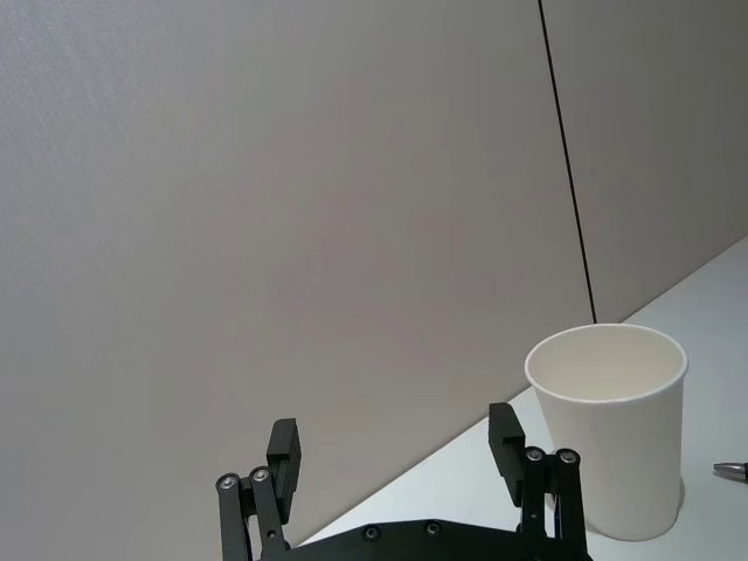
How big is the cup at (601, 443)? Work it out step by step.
Actual size: about 13.1 cm
Endpoints: (598, 530), (607, 323)
Size in pixels = sqrt((607 - 598)^2 + (530 - 323)^2) = 207 px
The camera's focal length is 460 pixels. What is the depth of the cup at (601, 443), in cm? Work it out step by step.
Distance from the camera = focal length * actual size / size in pixels = 460 * 13.1 / 207 = 29.1 cm
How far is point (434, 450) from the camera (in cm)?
41.6
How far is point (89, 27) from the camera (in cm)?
25.6
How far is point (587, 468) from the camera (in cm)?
27.2
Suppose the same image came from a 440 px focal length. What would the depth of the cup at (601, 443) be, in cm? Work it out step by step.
Distance from the camera = focal length * actual size / size in pixels = 440 * 13.1 / 207 = 27.8 cm
